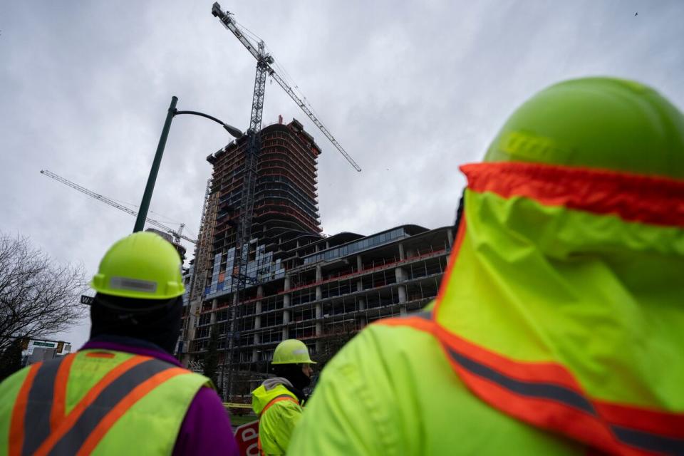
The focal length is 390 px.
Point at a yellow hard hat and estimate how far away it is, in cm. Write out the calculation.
Position in the image: (140, 268)
Edge pixels: (97, 271), (180, 266)
Apparent size = √((180 - 97)² + (271 - 266)²) = 83 px
Real size ≈ 23.7 cm
Distance = focal length × real size / apparent size = 390 × 23.7 / 83 = 111.4 cm
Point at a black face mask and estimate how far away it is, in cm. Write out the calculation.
Position in the image: (137, 319)
Edge pixels: (90, 313), (180, 324)
Apparent size = √((180 - 90)² + (324 - 313)²) = 91 px
Real size ≈ 24.5 cm
Distance = focal length × real size / apparent size = 390 × 24.5 / 91 = 105.0 cm
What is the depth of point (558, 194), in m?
0.638
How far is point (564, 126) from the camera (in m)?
0.660
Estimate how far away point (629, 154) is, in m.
0.633
